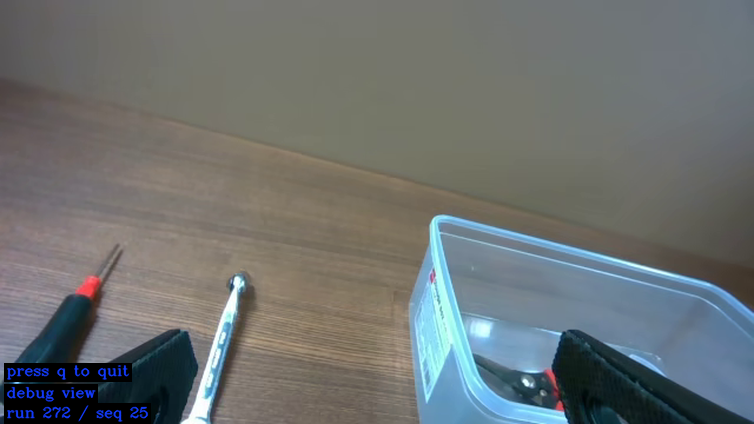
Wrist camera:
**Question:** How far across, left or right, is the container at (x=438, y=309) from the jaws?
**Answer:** right 4.2 cm

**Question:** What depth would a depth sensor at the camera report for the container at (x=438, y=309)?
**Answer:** 26.2 cm

